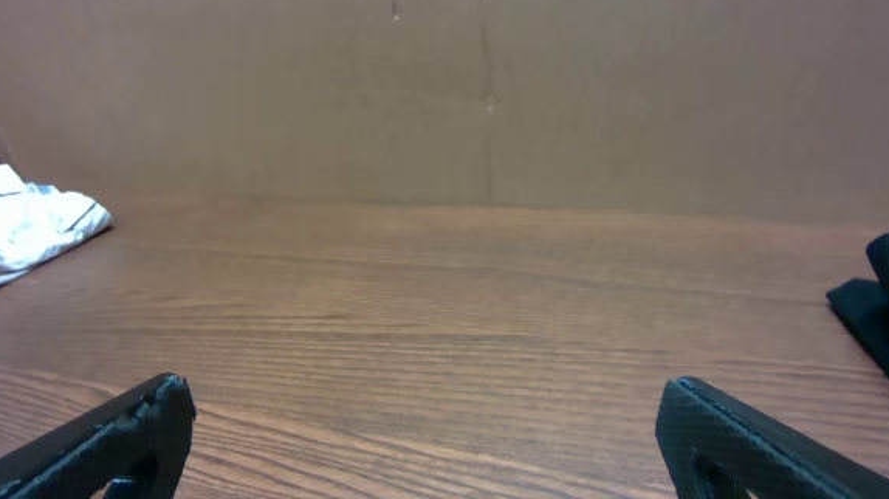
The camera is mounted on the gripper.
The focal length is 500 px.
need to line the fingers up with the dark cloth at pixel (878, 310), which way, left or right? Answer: right
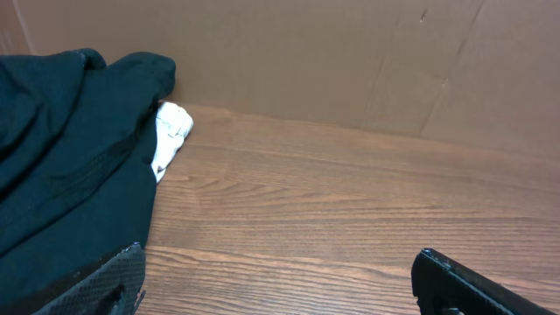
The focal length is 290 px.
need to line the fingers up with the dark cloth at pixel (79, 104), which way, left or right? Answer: left
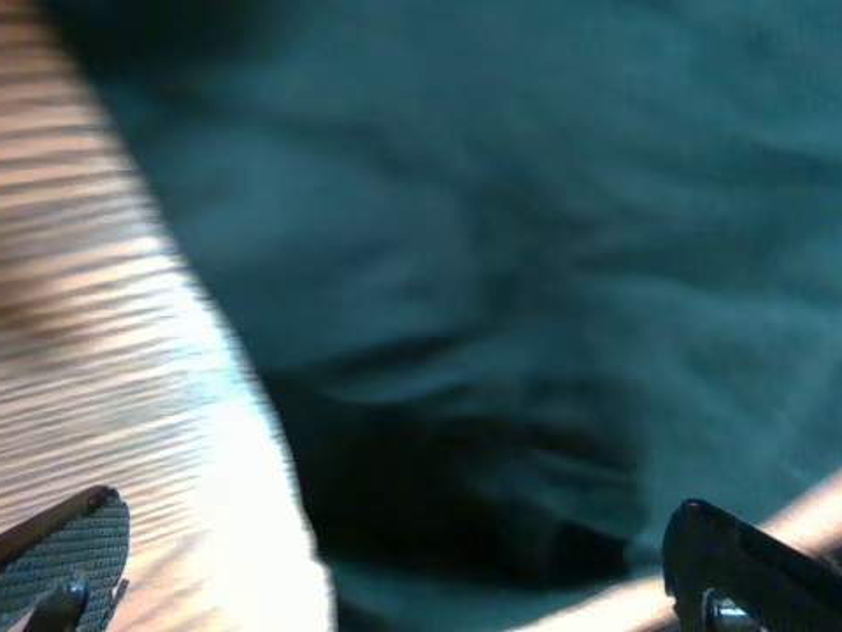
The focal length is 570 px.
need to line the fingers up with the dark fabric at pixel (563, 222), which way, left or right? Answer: right
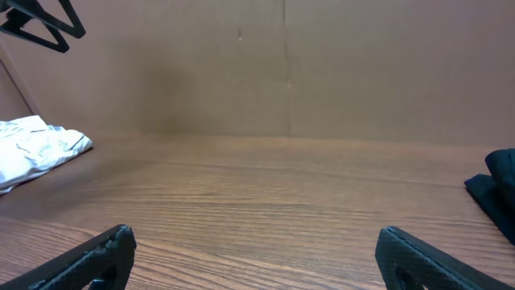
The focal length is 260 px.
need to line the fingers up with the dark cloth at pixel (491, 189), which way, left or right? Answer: right
